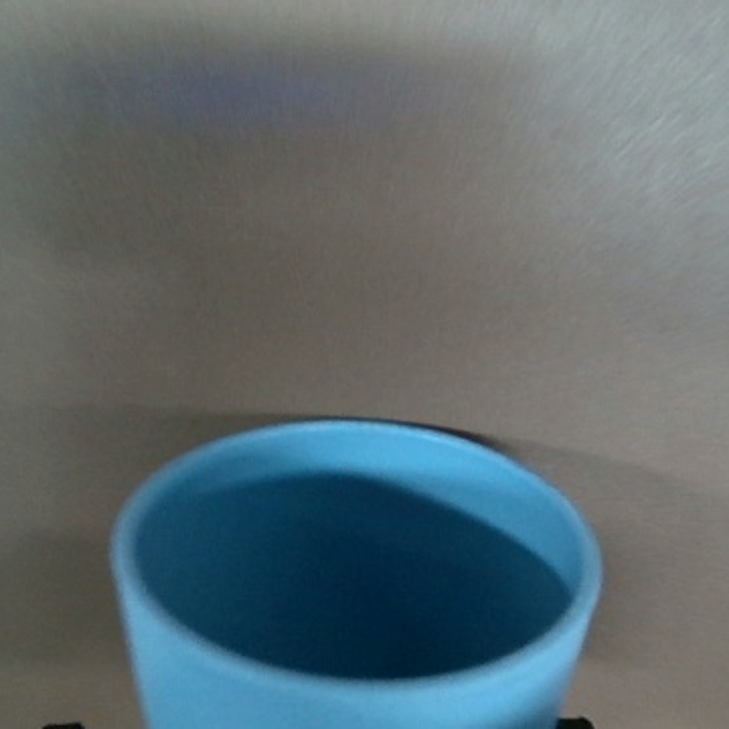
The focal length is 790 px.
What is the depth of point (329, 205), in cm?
14.4
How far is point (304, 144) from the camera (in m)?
0.140
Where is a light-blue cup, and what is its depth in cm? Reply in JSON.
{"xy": [359, 598], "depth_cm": 17.3}
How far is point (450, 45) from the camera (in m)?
0.132
